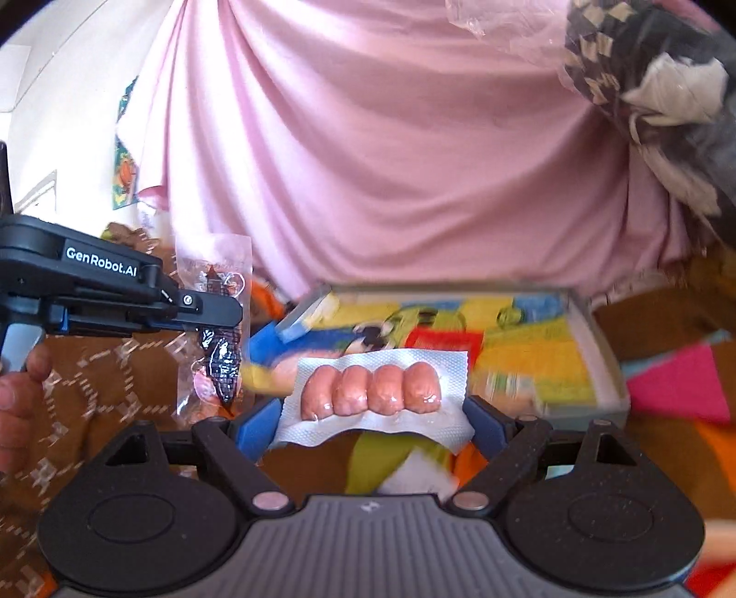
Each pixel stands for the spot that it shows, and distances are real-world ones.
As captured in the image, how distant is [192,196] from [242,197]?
12.4 centimetres

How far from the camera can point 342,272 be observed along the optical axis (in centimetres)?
47.0

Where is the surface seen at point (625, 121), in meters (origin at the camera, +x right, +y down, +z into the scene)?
(0.279, -0.217, 0.247)

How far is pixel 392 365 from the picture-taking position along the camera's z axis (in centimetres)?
14.1

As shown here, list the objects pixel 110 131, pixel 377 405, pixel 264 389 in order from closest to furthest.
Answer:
pixel 377 405
pixel 264 389
pixel 110 131

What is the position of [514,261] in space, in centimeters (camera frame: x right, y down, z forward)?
(18.6, -7.5, 41.3)

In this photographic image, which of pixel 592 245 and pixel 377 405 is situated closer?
pixel 377 405

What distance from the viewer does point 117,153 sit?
25.22 inches

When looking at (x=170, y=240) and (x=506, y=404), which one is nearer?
(x=506, y=404)

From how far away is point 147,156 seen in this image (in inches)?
20.37

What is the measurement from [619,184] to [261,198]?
552 millimetres

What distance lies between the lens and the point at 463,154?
422 mm

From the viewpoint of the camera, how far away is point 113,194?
673mm

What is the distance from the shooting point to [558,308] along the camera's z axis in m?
0.384

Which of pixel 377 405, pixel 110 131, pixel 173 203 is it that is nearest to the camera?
pixel 377 405

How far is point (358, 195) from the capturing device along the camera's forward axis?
466 millimetres

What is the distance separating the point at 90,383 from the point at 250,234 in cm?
31.5

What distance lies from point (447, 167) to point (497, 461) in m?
0.438

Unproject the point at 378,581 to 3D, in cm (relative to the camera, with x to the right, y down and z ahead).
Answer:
(0.1, 3.7, 3.8)

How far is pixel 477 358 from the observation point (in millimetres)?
329

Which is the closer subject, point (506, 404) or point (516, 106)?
point (506, 404)

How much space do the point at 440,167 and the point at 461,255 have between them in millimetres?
127

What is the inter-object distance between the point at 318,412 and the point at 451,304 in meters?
0.345
